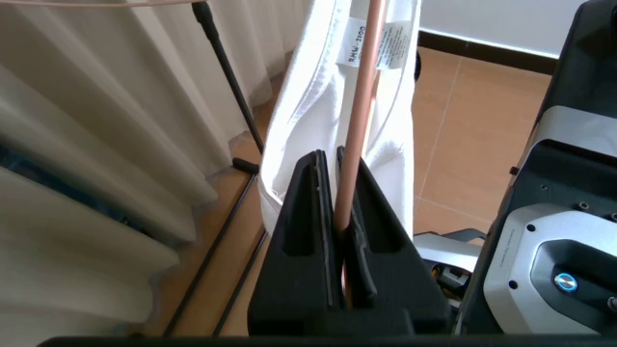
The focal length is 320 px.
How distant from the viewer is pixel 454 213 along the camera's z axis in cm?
122.1

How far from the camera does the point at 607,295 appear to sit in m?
0.281

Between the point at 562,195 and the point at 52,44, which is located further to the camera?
the point at 52,44

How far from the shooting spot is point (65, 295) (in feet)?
2.519

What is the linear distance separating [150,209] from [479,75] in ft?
5.002

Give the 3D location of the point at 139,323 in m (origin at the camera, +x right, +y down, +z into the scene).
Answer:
(-0.565, 0.508, 1.059)

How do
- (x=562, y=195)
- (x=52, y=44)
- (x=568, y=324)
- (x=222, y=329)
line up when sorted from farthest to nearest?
(x=222, y=329) → (x=52, y=44) → (x=562, y=195) → (x=568, y=324)

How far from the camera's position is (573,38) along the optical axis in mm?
396

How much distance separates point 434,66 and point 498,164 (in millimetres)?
583

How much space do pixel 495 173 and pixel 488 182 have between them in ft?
0.166

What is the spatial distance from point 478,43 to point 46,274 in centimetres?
179.4

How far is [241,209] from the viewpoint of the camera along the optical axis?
1298mm

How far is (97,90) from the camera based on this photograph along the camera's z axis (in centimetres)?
70.0

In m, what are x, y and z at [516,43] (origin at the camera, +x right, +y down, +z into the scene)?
(0.942, -0.583, 1.381)

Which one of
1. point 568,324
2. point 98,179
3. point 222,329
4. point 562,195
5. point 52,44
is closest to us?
point 568,324

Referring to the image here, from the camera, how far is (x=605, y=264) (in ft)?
0.941

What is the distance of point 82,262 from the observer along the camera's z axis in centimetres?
81.9

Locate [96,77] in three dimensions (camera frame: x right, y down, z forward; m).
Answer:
(-0.459, -0.214, 0.686)

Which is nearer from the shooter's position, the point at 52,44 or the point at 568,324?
the point at 568,324

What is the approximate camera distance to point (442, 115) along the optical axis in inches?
55.84

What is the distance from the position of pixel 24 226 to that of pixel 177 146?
19.00 inches

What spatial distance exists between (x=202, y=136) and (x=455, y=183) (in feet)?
3.301

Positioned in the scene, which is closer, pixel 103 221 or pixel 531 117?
pixel 103 221
